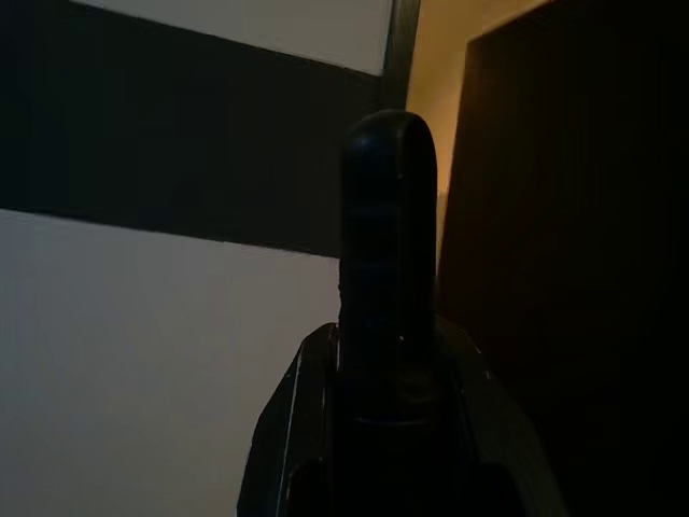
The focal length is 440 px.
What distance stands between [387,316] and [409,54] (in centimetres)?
42.7

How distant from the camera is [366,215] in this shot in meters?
0.070

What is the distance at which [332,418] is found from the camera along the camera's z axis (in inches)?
2.67

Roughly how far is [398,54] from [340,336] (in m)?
0.417

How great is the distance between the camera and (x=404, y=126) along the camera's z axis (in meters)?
0.070

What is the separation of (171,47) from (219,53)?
0.139 feet

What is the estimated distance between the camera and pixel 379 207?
0.070m

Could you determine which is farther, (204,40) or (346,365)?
(204,40)

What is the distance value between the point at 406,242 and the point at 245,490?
4.2cm

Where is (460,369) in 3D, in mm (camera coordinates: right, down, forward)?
(20, 21, 75)

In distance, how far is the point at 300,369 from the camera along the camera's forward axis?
2.99 inches

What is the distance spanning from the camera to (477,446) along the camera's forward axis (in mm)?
63

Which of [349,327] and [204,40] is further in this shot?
[204,40]

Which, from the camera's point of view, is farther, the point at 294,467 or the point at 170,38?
the point at 170,38

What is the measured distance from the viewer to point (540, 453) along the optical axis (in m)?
0.061

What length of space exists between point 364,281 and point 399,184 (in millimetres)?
16

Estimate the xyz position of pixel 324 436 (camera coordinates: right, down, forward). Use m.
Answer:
(-0.003, 0.028, 0.064)

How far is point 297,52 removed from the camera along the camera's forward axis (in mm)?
413

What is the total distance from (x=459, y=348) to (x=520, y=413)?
0.051ft

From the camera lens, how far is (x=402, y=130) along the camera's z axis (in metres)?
0.070

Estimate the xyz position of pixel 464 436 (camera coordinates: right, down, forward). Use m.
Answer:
(0.018, 0.029, 0.066)
